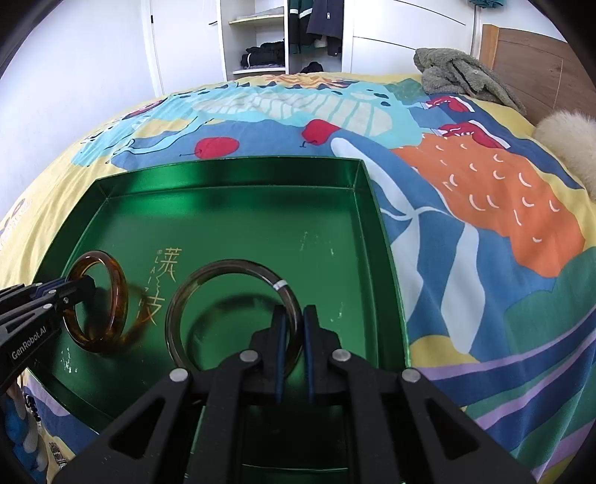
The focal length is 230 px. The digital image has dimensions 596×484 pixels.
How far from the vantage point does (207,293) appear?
14.0 centimetres

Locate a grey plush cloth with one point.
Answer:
[458, 75]

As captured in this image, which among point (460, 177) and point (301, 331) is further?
point (460, 177)

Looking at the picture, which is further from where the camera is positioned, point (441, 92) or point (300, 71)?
point (300, 71)

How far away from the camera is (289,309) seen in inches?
4.18

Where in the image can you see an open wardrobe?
(268,41)

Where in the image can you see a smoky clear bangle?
(224, 265)

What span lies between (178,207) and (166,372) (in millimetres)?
145

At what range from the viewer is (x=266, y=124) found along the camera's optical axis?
0.290 meters

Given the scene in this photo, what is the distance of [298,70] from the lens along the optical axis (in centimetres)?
114.3

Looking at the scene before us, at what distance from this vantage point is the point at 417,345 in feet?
0.359

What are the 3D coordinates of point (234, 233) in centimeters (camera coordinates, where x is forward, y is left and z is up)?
(17.2, 4.6, 1.3)

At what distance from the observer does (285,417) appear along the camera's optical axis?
0.315 ft

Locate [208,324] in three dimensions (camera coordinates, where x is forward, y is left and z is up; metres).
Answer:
(0.127, 0.052, -0.045)

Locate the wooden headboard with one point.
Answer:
(540, 63)

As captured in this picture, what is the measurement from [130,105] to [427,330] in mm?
2541

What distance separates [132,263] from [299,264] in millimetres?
138

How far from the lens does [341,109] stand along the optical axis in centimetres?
34.0

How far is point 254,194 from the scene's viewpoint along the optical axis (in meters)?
0.197

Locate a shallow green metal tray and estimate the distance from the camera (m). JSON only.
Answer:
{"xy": [231, 168], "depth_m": 0.189}

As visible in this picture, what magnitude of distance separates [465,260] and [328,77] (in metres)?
0.780

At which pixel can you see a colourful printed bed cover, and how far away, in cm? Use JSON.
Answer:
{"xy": [484, 209], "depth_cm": 16.1}

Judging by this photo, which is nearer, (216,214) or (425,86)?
(216,214)
